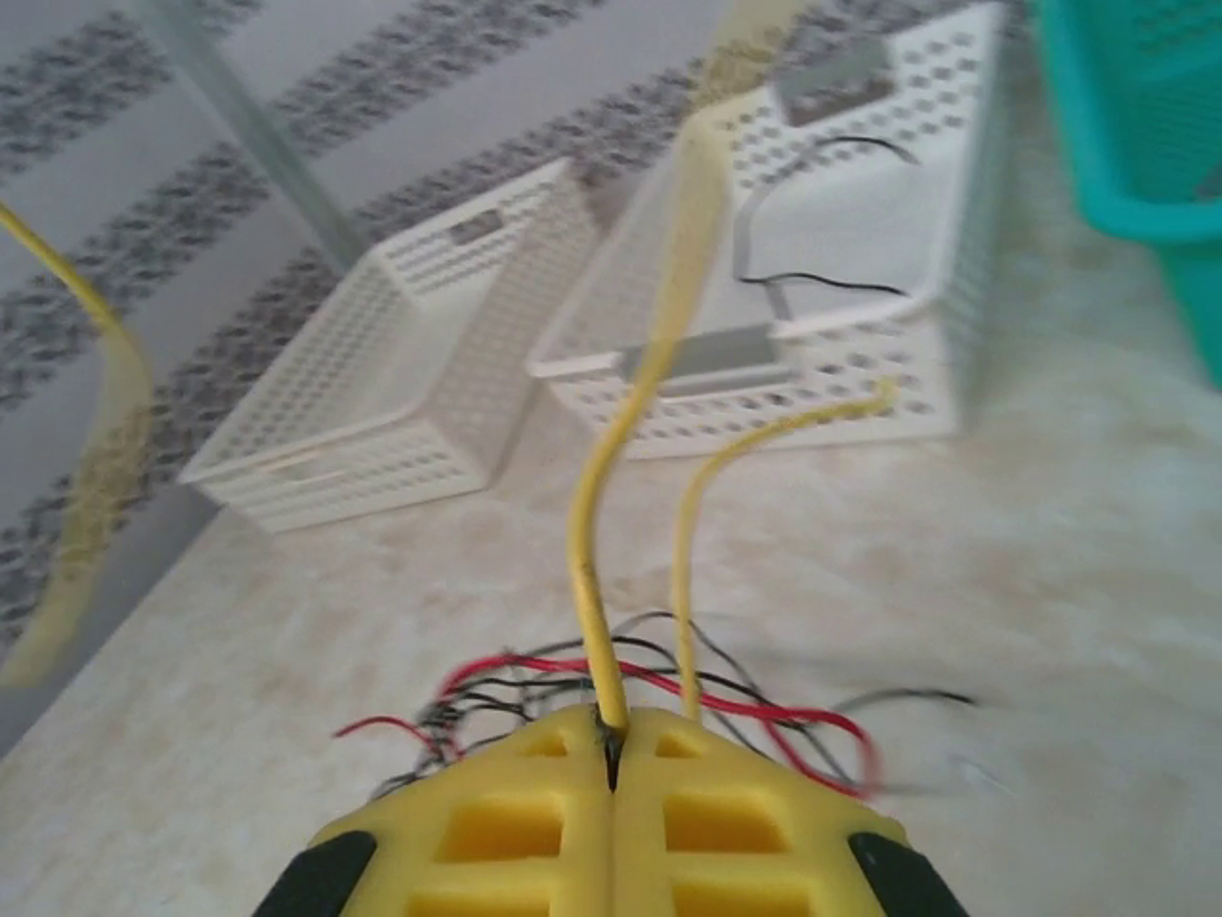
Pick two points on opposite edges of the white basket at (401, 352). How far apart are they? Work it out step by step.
Real span: about 36.5 cm
Edge pixels: (293, 528), (577, 187)
Apparent span = sqrt((577 - 293)^2 + (528 - 187)^2) = 444 px
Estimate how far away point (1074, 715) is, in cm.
23.0
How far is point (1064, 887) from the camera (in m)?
0.202
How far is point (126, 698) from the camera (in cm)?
53.4
